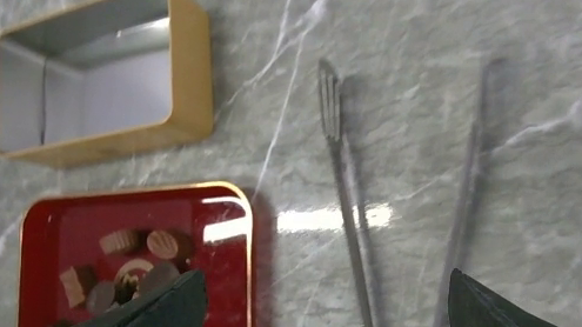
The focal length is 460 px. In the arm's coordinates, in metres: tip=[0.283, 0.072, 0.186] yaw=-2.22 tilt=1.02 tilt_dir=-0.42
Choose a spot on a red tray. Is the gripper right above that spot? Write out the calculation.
Red tray: pixel (64, 228)
Spot straight below the gripper: (426, 277)
Offset right in the picture ≈ -0.330 m
Offset up in the picture ≈ 0.042 m
Picture right, in the arm's axes = (cos(yaw), sin(yaw)) = (cos(-2.22), sin(-2.22)) = (-0.605, -0.797)
Picture up, in the arm's axes = (-sin(yaw), cos(yaw)) = (0.797, -0.605)
Move = offset right * picture right + offset up * picture up = -0.330 * (-0.605, -0.797) + 0.042 * (0.797, -0.605) = (0.233, 0.238) m
New position = tip + move = (0.283, 0.072) + (0.233, 0.238) = (0.516, 0.310) m
Length of the move = sqrt(0.233^2 + 0.238^2) = 0.333 m
Lined up (within 0.02 m)? 0.333 >= 0.02, so no
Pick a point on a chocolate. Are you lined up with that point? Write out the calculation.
Chocolate: pixel (77, 280)
Spot straight below the gripper: (426, 277)
Offset right in the picture ≈ -0.294 m
Offset up in the picture ≈ -0.005 m
Picture right, in the arm's axes = (cos(yaw), sin(yaw)) = (cos(-2.22), sin(-2.22)) = (-0.605, -0.797)
Picture up, in the arm's axes = (-sin(yaw), cos(yaw)) = (0.797, -0.605)
Move = offset right * picture right + offset up * picture up = -0.294 * (-0.605, -0.797) + (-0.005) * (0.797, -0.605) = (0.174, 0.237) m
New position = tip + move = (0.283, 0.072) + (0.174, 0.237) = (0.457, 0.309) m
Length of the move = sqrt(0.174^2 + 0.237^2) = 0.294 m
Lined up (within 0.02 m)? 0.294 >= 0.02, so no
